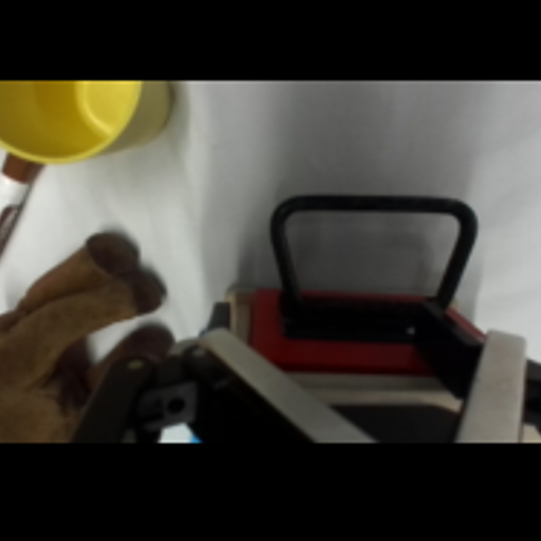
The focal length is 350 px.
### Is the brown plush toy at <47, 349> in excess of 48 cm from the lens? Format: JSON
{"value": false}

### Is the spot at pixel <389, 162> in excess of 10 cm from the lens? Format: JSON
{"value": true}

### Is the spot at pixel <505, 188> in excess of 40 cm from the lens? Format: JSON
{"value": false}

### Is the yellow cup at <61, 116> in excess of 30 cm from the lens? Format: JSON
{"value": false}

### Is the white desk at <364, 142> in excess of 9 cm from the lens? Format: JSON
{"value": true}

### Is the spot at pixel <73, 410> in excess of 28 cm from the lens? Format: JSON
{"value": false}

